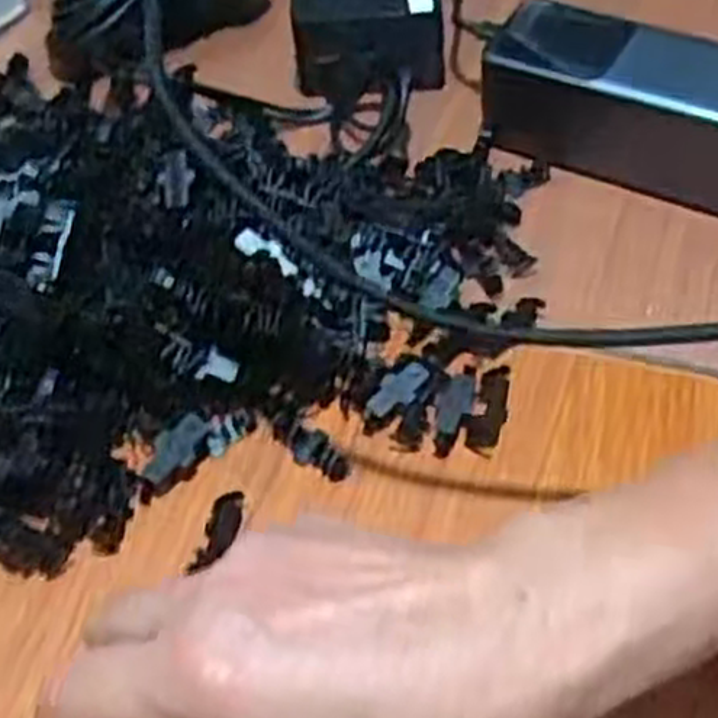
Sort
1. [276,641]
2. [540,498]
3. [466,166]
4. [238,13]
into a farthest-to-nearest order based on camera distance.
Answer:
[238,13] > [466,166] > [540,498] > [276,641]

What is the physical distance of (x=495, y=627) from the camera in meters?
0.267

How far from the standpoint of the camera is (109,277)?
39.0cm

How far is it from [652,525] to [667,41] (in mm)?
252

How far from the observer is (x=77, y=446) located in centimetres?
39.0

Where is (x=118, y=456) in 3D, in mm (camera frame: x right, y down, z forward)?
(-84, 33, 394)

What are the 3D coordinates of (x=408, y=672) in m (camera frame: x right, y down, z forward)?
(0.012, 0.073, 0.265)

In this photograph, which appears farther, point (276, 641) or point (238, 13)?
point (238, 13)

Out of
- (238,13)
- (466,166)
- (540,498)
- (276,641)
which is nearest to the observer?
(276,641)

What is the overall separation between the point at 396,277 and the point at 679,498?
169 mm

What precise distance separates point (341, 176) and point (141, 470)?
0.485 ft

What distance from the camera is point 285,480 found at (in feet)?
1.297

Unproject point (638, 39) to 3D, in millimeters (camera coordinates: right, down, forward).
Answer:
(120, -137, 453)

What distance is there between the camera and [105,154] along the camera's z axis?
17.57 inches

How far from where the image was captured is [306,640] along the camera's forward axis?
10.65 inches

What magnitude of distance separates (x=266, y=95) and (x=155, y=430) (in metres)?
0.255

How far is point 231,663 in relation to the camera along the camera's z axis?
0.876 feet

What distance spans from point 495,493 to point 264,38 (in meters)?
0.318

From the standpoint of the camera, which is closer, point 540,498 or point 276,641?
point 276,641

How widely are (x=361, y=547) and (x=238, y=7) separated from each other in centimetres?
37.4

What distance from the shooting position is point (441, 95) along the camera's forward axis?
519 mm

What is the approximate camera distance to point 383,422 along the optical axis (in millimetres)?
398
